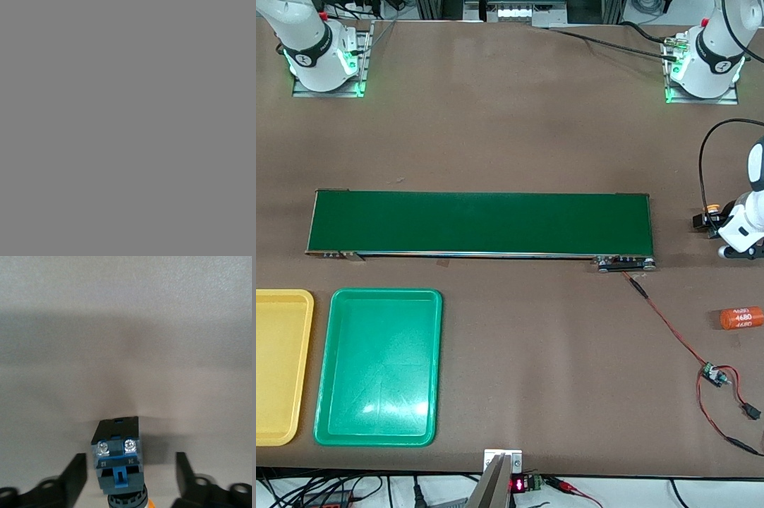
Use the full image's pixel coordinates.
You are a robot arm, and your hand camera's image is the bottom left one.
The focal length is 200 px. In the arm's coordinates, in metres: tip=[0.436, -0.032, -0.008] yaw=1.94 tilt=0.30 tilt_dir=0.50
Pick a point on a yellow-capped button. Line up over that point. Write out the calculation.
Yellow-capped button: pixel (117, 450)
Going straight down, the gripper lands at: (131, 461)
Error right in the picture ≈ -0.007 m
Error up in the picture ≈ 0.035 m
Picture right, in the arm's axes = (cos(yaw), sin(yaw)) = (cos(1.94), sin(1.94)) = (-0.361, 0.933)
Picture up, in the arm's axes = (-sin(yaw), cos(yaw)) = (-0.933, -0.361)
Move = error right · picture right + error up · picture up = -0.007 · (-0.361, 0.933) + 0.035 · (-0.933, -0.361) = (-0.030, -0.019) m
New position = tip + move = (0.436, -0.032) + (-0.030, -0.019) = (0.406, -0.051) m
Distance to move = √((-0.030)² + (-0.019)²) = 0.036 m
Lined up already (within 0.02 m)? 0.036 ≥ 0.02, so no
